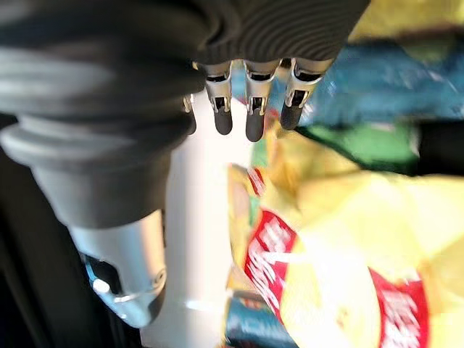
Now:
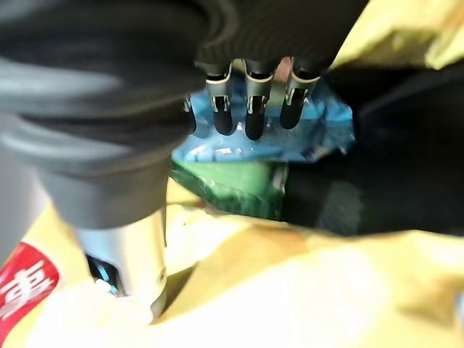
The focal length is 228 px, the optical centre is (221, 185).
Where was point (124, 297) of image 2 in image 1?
on the gripper
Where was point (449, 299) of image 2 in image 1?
out of view
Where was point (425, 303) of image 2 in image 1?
out of view
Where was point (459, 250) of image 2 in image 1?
out of view
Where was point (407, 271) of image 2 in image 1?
out of view
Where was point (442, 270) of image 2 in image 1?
out of view
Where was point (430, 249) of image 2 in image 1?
out of view
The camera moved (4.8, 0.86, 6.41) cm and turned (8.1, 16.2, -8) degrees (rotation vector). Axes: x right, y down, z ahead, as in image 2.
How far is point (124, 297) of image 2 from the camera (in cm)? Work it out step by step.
Match in image 1: it moves with the camera, so can't triangulate
Depth ≈ 7.2 cm
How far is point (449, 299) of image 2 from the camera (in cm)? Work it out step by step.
Match in image 1: out of view, so can't triangulate
Depth ≈ 9.9 cm
